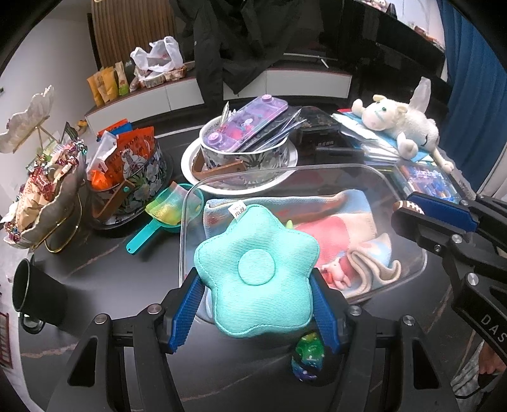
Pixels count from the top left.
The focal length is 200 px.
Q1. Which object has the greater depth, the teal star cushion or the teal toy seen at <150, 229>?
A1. The teal toy.

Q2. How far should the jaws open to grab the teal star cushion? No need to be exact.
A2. Approx. 0.07 m.

